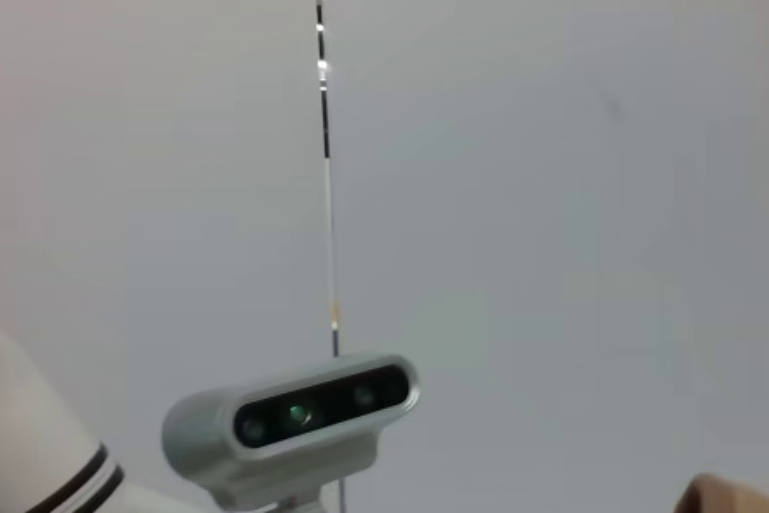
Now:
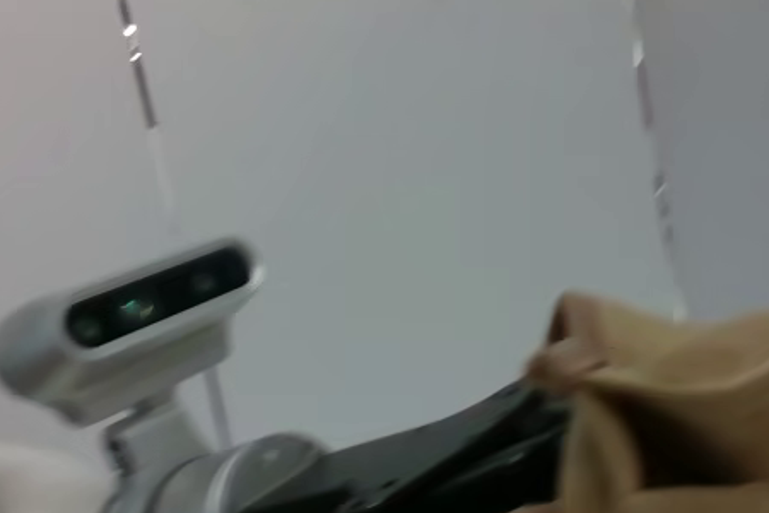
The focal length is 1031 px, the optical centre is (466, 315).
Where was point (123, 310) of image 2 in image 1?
[287, 414]
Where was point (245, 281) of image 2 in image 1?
[402, 400]
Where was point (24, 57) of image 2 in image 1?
[225, 113]
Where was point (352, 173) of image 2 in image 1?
[505, 260]
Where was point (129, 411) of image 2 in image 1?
[273, 505]
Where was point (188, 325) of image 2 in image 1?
[342, 435]
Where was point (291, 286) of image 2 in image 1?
[429, 359]
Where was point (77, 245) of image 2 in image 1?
[241, 291]
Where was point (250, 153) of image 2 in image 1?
[412, 228]
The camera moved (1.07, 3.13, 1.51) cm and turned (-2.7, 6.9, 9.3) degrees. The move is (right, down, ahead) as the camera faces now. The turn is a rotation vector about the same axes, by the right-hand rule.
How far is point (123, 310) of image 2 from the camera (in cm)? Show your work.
Match in image 1: (287, 414)
Lens distortion: small
Without the rotation = (287, 414) rotated by (2.7, -6.9, -9.3) degrees = (172, 406)
Parallax in y = 406 - 310 = 96 px
Pixels from centre = 406 - 315 = 91 px
Depth = (focal length * move down - pixels from centre * move ahead) / parallax = (1031 * 3.13 - 91 * 1.51) / 96 = (3227.03 - 137.41) / 96 = 3089.62 / 96 = 32.2 cm
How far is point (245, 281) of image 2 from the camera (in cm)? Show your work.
Match in image 1: (402, 400)
Lens distortion: small
Without the rotation = (402, 400) rotated by (2.7, -6.9, -9.3) degrees = (288, 372)
Parallax in y = 372 - 281 = 91 px
Pixels from centre = 372 - 315 = 57 px
Depth = (focal length * move down - pixels from centre * move ahead) / parallax = (1031 * 3.13 - 57 * 1.51) / 91 = (3227.03 - 86.07) / 91 = 3140.96 / 91 = 34.5 cm
